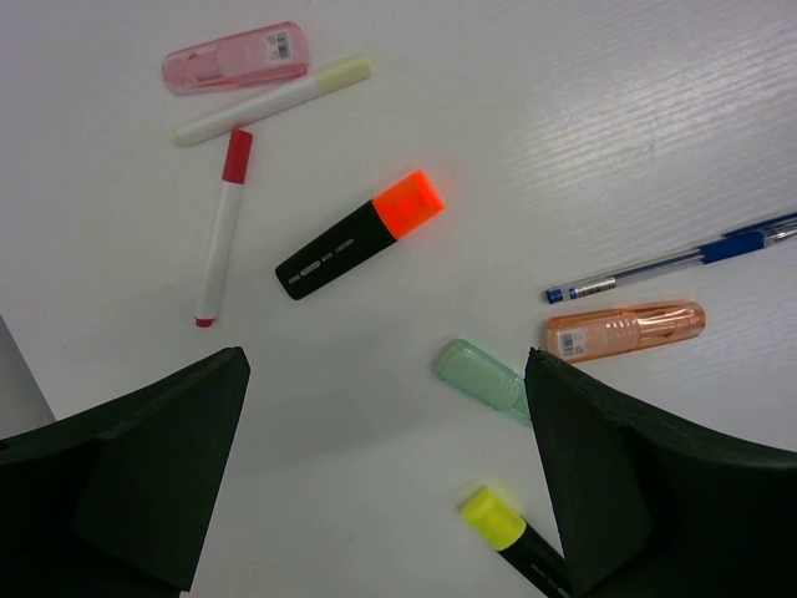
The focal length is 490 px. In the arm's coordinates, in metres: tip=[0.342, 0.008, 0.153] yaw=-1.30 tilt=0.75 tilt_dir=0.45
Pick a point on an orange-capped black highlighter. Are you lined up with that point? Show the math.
Orange-capped black highlighter: pixel (363, 238)
Where the gripper would land if lowered straight down: (430, 297)
Error right in the image ~ -0.036 m
Error up in the image ~ 0.035 m
Image right, in the arm's axes = (cos(yaw), sin(yaw)) = (cos(-1.30), sin(-1.30)) = (0.267, -0.964)
Image up, in the arm's axes = (-sin(yaw), cos(yaw)) = (0.964, 0.267)
Move = error right * image right + error up * image up = -0.036 * (0.267, -0.964) + 0.035 * (0.964, 0.267) = (0.024, 0.044) m
Goal = tip + move = (0.342, 0.008) + (0.024, 0.044) = (0.366, 0.052) m
Distance to move = sqrt(0.024**2 + 0.044**2) = 0.050 m
Lined up (within 0.02 m)? 0.050 >= 0.02, so no
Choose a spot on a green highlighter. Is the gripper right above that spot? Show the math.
Green highlighter: pixel (485, 378)
Where the gripper would land if lowered straight down: (430, 297)
Error right in the image ~ 0.033 m
Error up in the image ~ -0.046 m
Image right, in the arm's axes = (cos(yaw), sin(yaw)) = (cos(-1.30), sin(-1.30)) = (0.267, -0.964)
Image up, in the arm's axes = (-sin(yaw), cos(yaw)) = (0.964, 0.267)
Move = error right * image right + error up * image up = 0.033 * (0.267, -0.964) + (-0.046) * (0.964, 0.267) = (-0.036, -0.044) m
Goal = tip + move = (0.342, 0.008) + (-0.036, -0.044) = (0.306, -0.036) m
Distance to move = sqrt((-0.036)**2 + (-0.044)**2) = 0.057 m
Lined up (within 0.02 m)? 0.057 >= 0.02, so no
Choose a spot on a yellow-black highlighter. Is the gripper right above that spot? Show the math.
Yellow-black highlighter: pixel (517, 537)
Where the gripper would land if lowered straight down: (430, 297)
Error right in the image ~ 0.054 m
Error up in the image ~ -0.149 m
Image right, in the arm's axes = (cos(yaw), sin(yaw)) = (cos(-1.30), sin(-1.30)) = (0.267, -0.964)
Image up, in the arm's axes = (-sin(yaw), cos(yaw)) = (0.964, 0.267)
Move = error right * image right + error up * image up = 0.054 * (0.267, -0.964) + (-0.149) * (0.964, 0.267) = (-0.129, -0.092) m
Goal = tip + move = (0.342, 0.008) + (-0.129, -0.092) = (0.213, -0.084) m
Distance to move = sqrt((-0.129)**2 + (-0.092)**2) = 0.158 m
Lined up (within 0.02 m)? 0.158 >= 0.02, so no
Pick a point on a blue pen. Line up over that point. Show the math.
Blue pen: pixel (679, 258)
Where the gripper would land if lowered straight down: (430, 297)
Error right in the image ~ 0.136 m
Error up in the image ~ 0.022 m
Image right, in the arm's axes = (cos(yaw), sin(yaw)) = (cos(-1.30), sin(-1.30)) = (0.267, -0.964)
Image up, in the arm's axes = (-sin(yaw), cos(yaw)) = (0.964, 0.267)
Move = error right * image right + error up * image up = 0.136 * (0.267, -0.964) + 0.022 * (0.964, 0.267) = (0.058, -0.125) m
Goal = tip + move = (0.342, 0.008) + (0.058, -0.125) = (0.400, -0.117) m
Distance to move = sqrt(0.058**2 + (-0.125)**2) = 0.138 m
Lined up before the move (within 0.02 m)? 0.138 >= 0.02, so no
